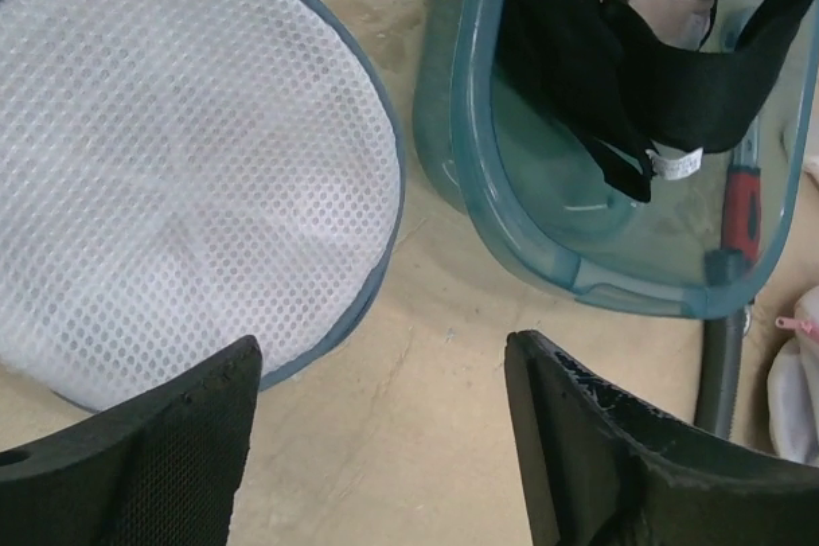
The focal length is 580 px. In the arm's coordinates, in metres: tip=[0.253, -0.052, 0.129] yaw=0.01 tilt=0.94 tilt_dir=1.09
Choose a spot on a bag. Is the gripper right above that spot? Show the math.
Bag: at (123, 128)
Spot straight below the gripper: (274, 300)
Gap right in the image ~ -0.054 m
Gap up in the image ~ 0.060 m
Image right, in the arm's axes = (cos(yaw), sin(yaw)) = (cos(0.01), sin(0.01)) = (1.000, 0.010)
Image up, in the arm's axes = (-sin(yaw), cos(yaw)) = (-0.010, 1.000)
Move = gap right * image right + gap up * image up = -0.054 * (1.000, 0.010) + 0.060 * (-0.010, 1.000) = (-0.055, 0.059) m
New position = tip + move = (0.253, -0.052) + (-0.055, 0.059) = (0.198, 0.007) m
Distance to move = sqrt((-0.055)**2 + 0.059**2) = 0.081 m
Lined up (within 0.02 m)? 0.081 >= 0.02, so no
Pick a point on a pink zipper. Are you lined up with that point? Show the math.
Pink zipper: at (788, 323)
Spot straight below the gripper: (274, 300)
Gap right in the image ~ 0.431 m
Gap up in the image ~ -0.049 m
Image right, in the arm's axes = (cos(yaw), sin(yaw)) = (cos(0.01), sin(0.01)) = (1.000, 0.010)
Image up, in the arm's axes = (-sin(yaw), cos(yaw)) = (-0.010, 1.000)
Move = gap right * image right + gap up * image up = 0.431 * (1.000, 0.010) + (-0.049) * (-0.010, 1.000) = (0.431, -0.045) m
New position = tip + move = (0.253, -0.052) + (0.431, -0.045) = (0.684, -0.097) m
Distance to move = sqrt(0.431**2 + (-0.045)**2) = 0.433 m
Lined up (within 0.02 m)? 0.433 >= 0.02, so no
